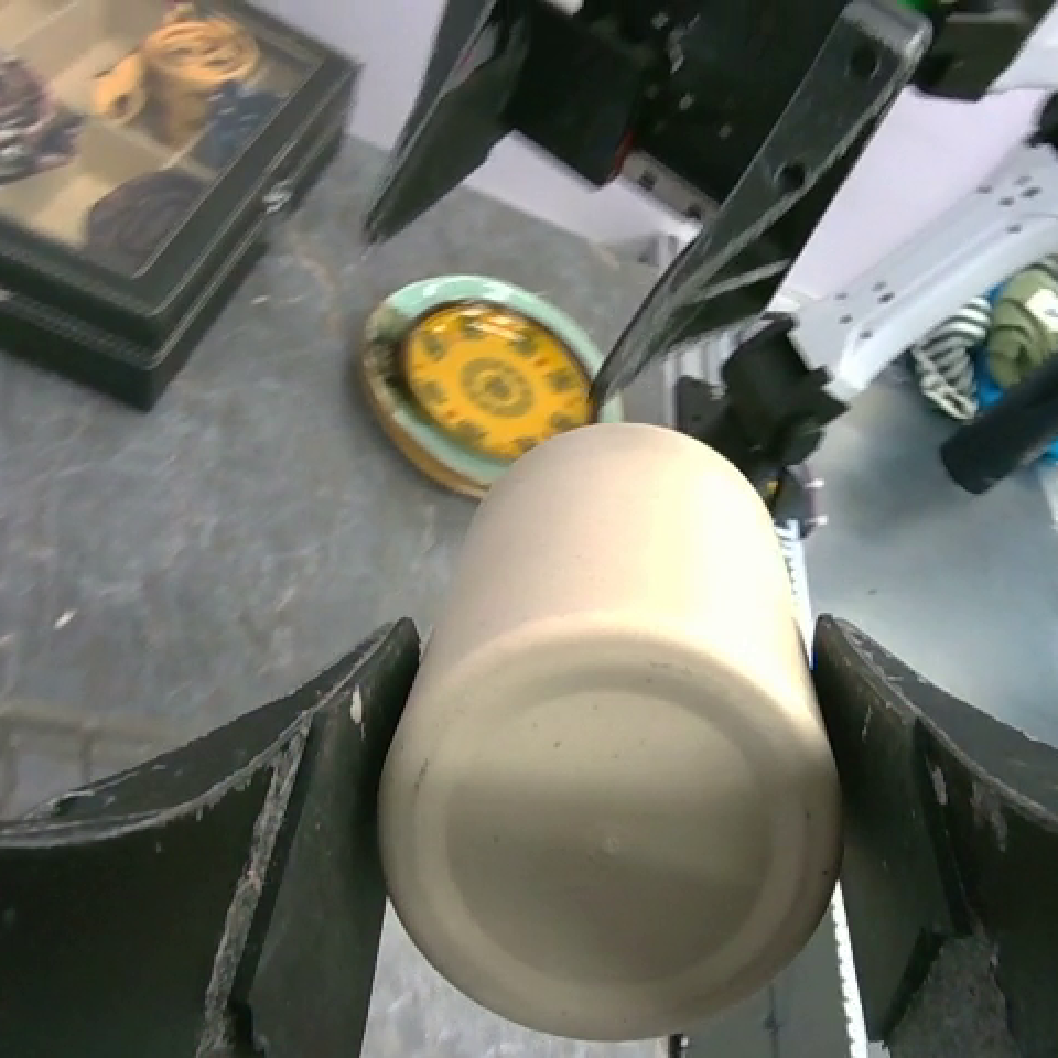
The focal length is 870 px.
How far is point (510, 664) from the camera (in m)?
0.103
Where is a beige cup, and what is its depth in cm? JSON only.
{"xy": [611, 792], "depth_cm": 10.4}
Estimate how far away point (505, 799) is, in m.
0.104
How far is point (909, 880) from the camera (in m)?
0.092
